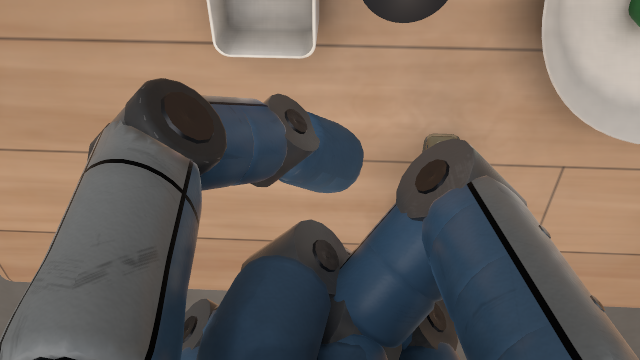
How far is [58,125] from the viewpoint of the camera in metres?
0.493

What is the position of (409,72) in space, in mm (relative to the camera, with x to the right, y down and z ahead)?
(75, -90, 436)

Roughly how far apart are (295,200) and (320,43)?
18.0 centimetres

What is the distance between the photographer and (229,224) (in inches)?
22.47

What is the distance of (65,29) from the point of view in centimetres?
42.7

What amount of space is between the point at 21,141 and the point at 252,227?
9.62 inches

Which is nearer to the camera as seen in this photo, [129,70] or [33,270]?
[129,70]

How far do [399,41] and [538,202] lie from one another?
23.3 centimetres

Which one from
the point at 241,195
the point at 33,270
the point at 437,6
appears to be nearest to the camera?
the point at 437,6

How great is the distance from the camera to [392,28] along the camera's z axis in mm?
411

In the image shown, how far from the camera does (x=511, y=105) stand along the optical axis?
0.452 metres

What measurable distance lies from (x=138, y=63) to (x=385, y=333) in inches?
16.58

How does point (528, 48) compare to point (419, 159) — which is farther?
point (528, 48)

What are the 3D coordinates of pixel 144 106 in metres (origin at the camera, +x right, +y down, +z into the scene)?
(-0.023, -0.010, 0.069)

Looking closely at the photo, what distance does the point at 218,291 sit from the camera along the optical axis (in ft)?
6.306

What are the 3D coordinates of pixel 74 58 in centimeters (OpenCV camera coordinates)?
(-21.0, -10.4, 44.4)

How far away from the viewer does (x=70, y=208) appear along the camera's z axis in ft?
0.200

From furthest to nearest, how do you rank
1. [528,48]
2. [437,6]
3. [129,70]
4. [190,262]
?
[129,70] → [528,48] → [437,6] → [190,262]

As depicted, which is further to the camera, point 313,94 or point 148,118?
point 313,94

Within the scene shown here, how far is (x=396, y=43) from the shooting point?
420 mm

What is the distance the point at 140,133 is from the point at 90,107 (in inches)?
17.89

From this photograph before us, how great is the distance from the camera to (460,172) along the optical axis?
7.4cm

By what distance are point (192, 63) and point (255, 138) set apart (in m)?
0.379
